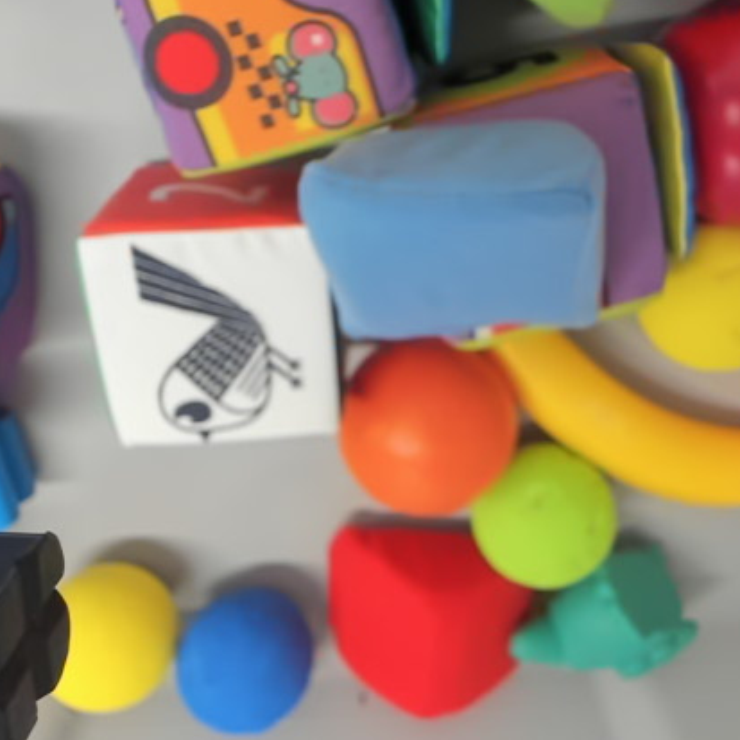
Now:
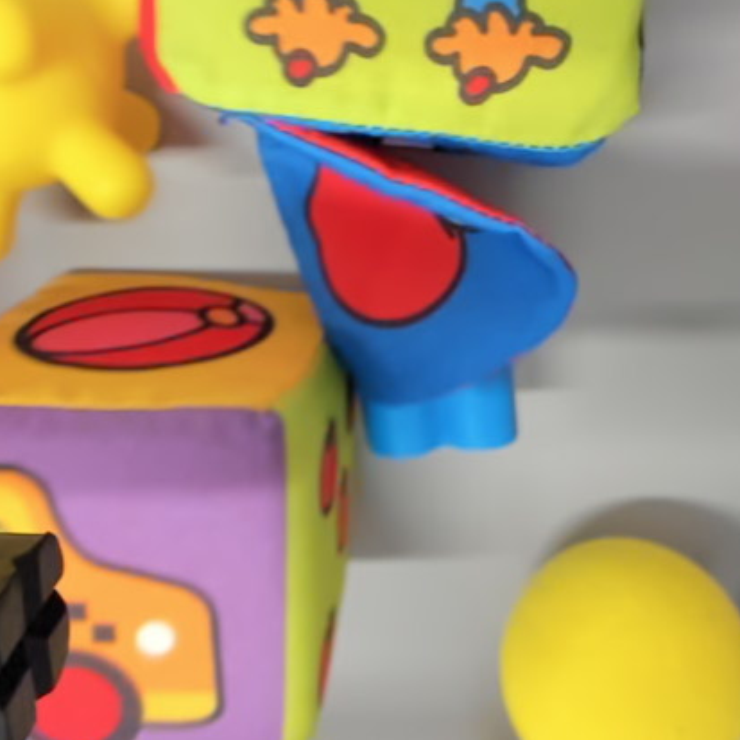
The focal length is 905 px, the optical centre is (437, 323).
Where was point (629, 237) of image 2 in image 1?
[91, 399]
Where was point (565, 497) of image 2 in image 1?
[86, 539]
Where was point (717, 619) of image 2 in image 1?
[136, 611]
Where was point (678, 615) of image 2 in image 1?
[107, 611]
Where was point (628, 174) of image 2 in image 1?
[82, 367]
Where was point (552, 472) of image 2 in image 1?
[75, 526]
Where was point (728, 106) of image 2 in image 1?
hidden
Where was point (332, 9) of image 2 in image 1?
out of view
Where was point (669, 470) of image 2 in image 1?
[144, 522]
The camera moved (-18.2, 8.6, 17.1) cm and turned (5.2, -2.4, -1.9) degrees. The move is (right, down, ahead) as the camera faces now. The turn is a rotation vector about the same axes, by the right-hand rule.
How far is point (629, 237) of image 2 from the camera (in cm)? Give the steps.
In image 1: (91, 399)
Lens distortion: small
Corrected for the turn = (91, 399) rotated by (-5.2, 2.4, 1.9) degrees = (127, 470)
Parallax in x = 127 - 629 = -502 px
Pixels from centre = 127 - 437 = -310 px
Depth = (focal length * move right - pixels from centre * move ahead) / parallax = (905 * (-18.2) - (-310) * 17.1) / (-502) = (-16471 - (-5301)) / (-502) = -11170 / (-502) = 22.3 cm
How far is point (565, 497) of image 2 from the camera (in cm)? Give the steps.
In image 1: (86, 539)
Lens distortion: small
Corrected for the turn = (86, 539) rotated by (-5.2, 2.4, 1.9) degrees = (112, 612)
Parallax in x = 112 - 565 = -453 px
Pixels from centre = 112 - 437 = -325 px
Depth = (focal length * move right - pixels from centre * move ahead) / parallax = (905 * (-18.2) - (-325) * 17.1) / (-453) = (-16471 - (-5557.5)) / (-453) = -10913.5 / (-453) = 24.1 cm
